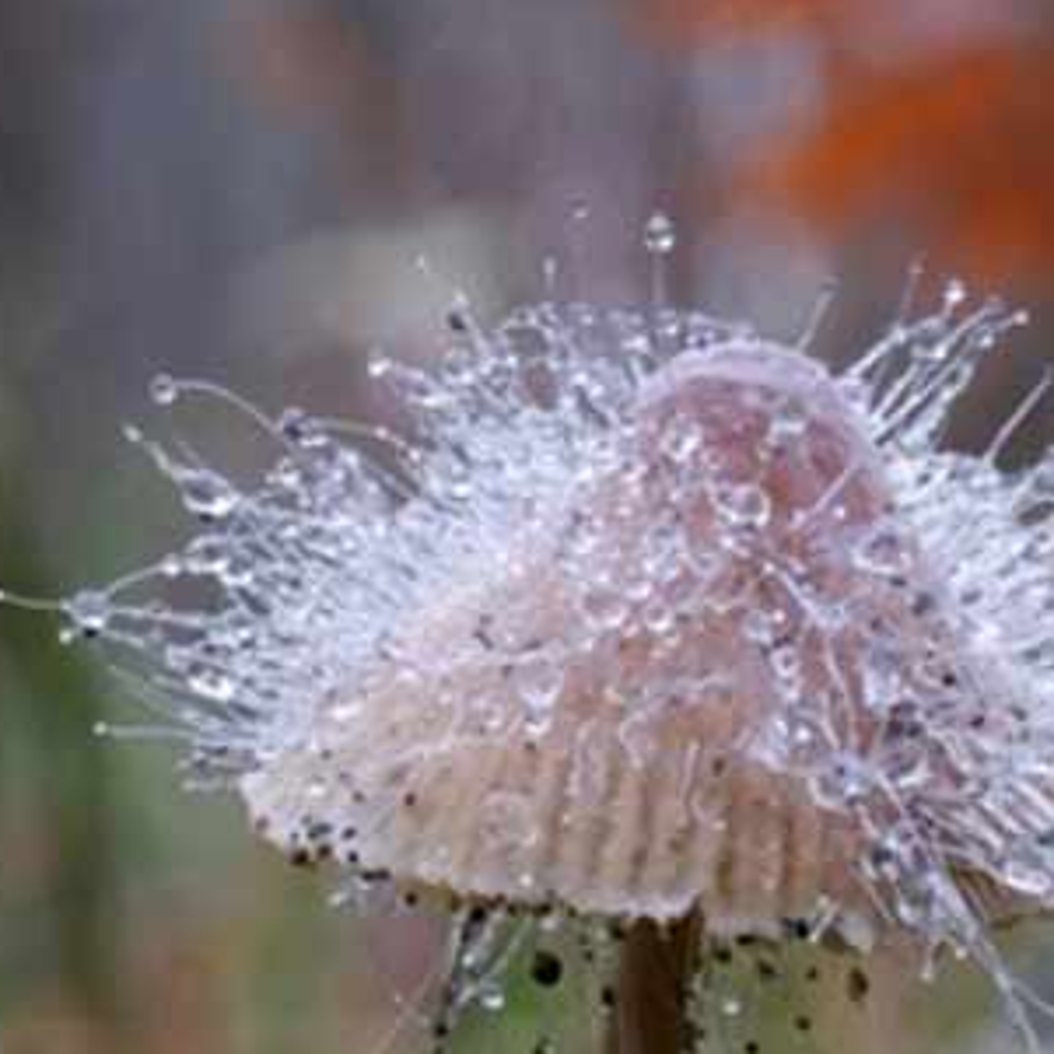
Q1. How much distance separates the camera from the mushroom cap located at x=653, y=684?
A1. The mushroom cap located at x=653, y=684 sits about 9 cm away.

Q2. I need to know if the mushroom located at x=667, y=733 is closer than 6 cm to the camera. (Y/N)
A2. N.

